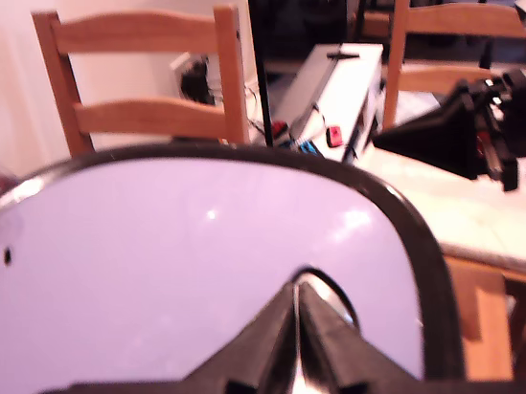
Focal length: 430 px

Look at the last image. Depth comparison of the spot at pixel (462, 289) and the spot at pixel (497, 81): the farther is the spot at pixel (462, 289).
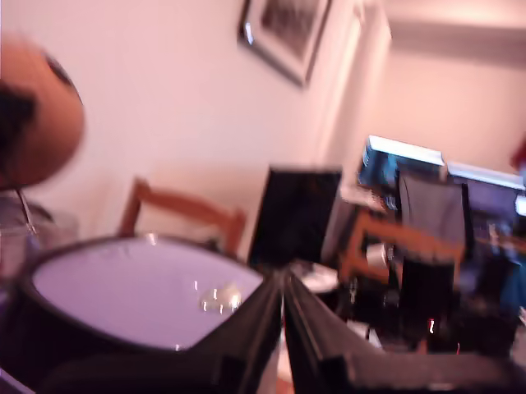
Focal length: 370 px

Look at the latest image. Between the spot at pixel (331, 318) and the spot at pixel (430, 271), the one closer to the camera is the spot at pixel (331, 318).
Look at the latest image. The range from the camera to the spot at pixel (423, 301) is 50.6 centimeters.
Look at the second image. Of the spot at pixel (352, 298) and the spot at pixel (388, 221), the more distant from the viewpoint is the spot at pixel (388, 221).
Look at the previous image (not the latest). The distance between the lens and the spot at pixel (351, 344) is 9.1 centimeters.
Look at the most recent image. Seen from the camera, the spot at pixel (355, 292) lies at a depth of 54.9 centimeters.
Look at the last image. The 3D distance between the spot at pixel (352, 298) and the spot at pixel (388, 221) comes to 74.1 centimeters.
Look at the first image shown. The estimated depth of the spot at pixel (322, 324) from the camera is 10.2 centimeters.
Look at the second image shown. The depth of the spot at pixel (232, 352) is 7.9 centimeters.
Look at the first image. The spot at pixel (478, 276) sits 42.1 centimeters from the camera.
